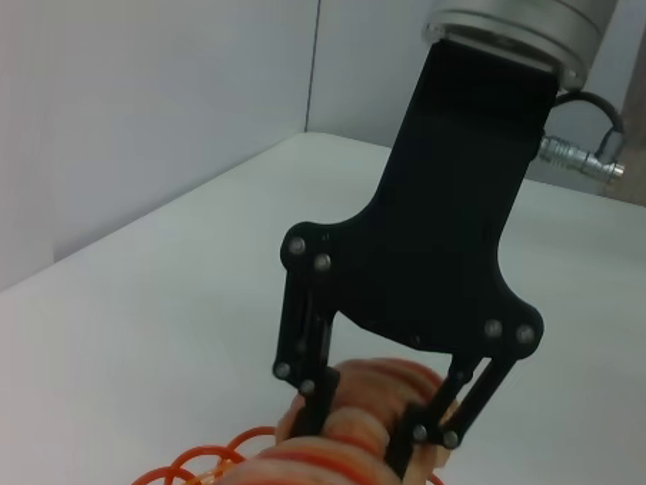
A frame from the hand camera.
Operator: Need depth of the point at (49, 414) from the camera. Give it in cm. Just the number.
Robot: 43.6
Operator: Between the point at (185, 355) and the point at (482, 190), how far is it? Give it in cm. Just the number.
Robot: 29.3
Operator: Tell me if the point at (482, 190) is farther away than the point at (630, 193).
Robot: no
Operator: Now find how far the point at (49, 414) is from the point at (173, 442). Give it in cm. Just the number.
Robot: 6.6
Operator: Please determine whether the point at (173, 442) is closer to the camera than the point at (405, 268).
Robot: no
Operator: Distance of the point at (179, 335) from camera < 90 centimetres?
Robot: yes
Operator: From this vantage point, how far off is the point at (185, 355)? Give it in cm. Just the number.
Robot: 49.5
